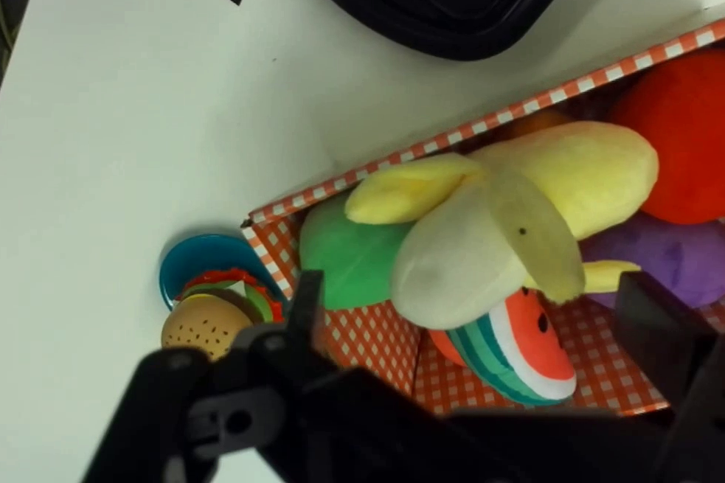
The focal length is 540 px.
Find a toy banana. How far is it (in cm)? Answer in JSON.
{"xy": [516, 209], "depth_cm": 17.7}
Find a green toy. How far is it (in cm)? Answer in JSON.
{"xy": [352, 266], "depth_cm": 25.3}
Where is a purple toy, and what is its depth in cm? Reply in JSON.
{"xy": [681, 261], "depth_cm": 26.6}
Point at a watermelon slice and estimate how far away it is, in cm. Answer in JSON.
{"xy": [533, 347], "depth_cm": 26.7}
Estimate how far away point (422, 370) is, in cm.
36.3
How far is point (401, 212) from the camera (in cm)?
22.1
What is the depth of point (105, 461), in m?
0.084
